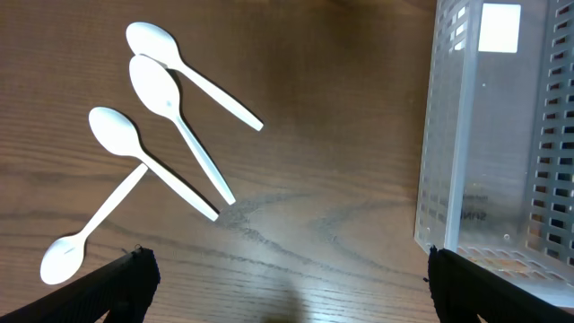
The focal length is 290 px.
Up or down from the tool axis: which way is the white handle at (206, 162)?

down

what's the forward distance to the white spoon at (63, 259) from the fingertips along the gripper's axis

around 15.2 cm

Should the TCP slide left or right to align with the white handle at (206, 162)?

left

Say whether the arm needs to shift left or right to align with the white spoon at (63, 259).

left

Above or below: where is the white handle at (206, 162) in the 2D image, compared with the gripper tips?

above

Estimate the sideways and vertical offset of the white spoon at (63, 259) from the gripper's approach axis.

23.4 cm left, 15.0 cm down

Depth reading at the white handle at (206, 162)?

around 29.1 cm

